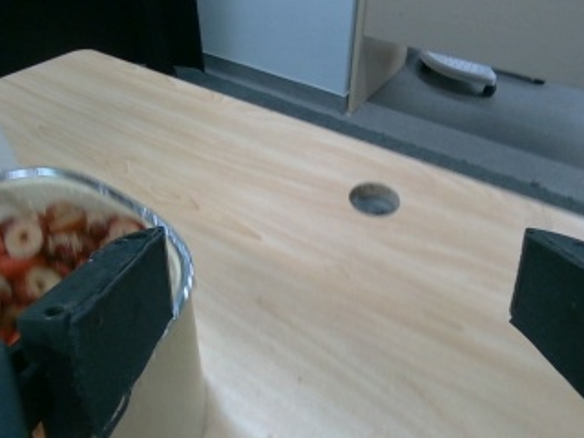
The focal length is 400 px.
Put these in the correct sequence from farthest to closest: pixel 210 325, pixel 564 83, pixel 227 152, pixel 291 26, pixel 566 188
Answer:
1. pixel 291 26
2. pixel 566 188
3. pixel 564 83
4. pixel 227 152
5. pixel 210 325

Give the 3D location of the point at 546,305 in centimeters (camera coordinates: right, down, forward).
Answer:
(5.3, 1.8, 8.0)

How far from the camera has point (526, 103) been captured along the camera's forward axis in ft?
5.81

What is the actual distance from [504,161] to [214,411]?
60.08 inches

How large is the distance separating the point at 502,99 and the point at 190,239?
74.24 inches

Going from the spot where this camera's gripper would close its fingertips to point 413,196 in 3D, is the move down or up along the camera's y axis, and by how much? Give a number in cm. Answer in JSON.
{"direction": "up", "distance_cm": 2.9}

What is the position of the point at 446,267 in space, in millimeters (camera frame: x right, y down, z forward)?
(129, 40, 326)

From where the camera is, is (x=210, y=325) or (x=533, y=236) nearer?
(x=533, y=236)

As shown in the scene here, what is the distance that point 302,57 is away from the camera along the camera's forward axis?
5.423 ft

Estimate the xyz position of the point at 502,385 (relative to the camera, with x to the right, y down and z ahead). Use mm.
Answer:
(139, 110, 255)

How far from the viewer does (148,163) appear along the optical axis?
42.9cm

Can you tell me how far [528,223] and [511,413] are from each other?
189 mm

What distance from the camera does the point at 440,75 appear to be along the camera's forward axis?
6.425ft

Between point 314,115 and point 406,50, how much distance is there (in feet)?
2.18

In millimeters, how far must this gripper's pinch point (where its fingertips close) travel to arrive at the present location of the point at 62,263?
133

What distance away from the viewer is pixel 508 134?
1.60 metres

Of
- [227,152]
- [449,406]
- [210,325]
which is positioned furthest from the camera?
[227,152]

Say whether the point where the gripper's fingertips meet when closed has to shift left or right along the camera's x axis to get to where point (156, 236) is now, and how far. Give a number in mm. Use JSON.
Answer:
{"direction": "left", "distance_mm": 42}

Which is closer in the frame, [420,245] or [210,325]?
[210,325]

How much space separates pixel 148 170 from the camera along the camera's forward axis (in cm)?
41.9

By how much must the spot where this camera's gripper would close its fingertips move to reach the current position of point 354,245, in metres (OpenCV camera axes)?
(0.042, 0.017, 0.232)

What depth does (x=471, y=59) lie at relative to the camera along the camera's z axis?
1301mm

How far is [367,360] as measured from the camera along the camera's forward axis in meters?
0.27

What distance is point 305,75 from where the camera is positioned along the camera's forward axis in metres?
1.70

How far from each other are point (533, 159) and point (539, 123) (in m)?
0.29

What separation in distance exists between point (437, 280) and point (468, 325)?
0.04 meters

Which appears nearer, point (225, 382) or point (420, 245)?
point (225, 382)
